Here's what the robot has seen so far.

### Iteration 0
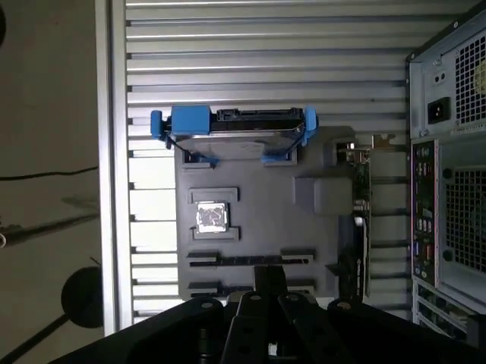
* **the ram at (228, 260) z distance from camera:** 0.354 m
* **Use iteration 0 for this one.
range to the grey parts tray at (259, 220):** 0.359 m
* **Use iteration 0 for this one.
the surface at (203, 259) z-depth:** 0.338 m

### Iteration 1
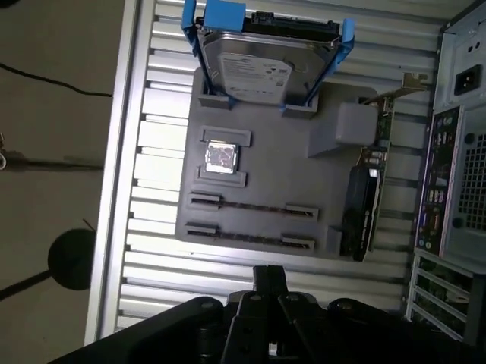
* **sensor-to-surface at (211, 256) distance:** 0.362 m
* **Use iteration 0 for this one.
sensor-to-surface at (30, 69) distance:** 1.174 m
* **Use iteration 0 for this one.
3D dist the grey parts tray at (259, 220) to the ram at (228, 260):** 0.060 m

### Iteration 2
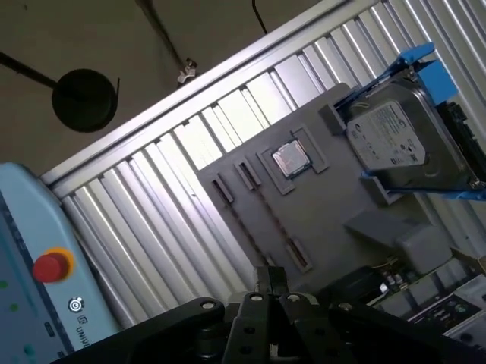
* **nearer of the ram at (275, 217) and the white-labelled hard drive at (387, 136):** the white-labelled hard drive
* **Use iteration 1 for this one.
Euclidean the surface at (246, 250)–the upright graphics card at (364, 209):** 0.146 m
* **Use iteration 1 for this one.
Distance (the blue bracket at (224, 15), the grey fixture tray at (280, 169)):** 0.189 m
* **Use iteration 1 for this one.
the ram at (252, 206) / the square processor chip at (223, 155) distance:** 0.068 m
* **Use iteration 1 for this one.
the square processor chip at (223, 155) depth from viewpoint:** 0.340 m
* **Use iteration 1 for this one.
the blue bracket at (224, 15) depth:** 0.197 m
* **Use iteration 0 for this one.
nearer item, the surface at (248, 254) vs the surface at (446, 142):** the surface at (446, 142)
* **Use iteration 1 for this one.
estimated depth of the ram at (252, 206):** 0.351 m
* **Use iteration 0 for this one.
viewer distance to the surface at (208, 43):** 0.364 m
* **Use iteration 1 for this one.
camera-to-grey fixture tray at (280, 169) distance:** 0.351 m
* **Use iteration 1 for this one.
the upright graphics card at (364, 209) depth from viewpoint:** 0.280 m
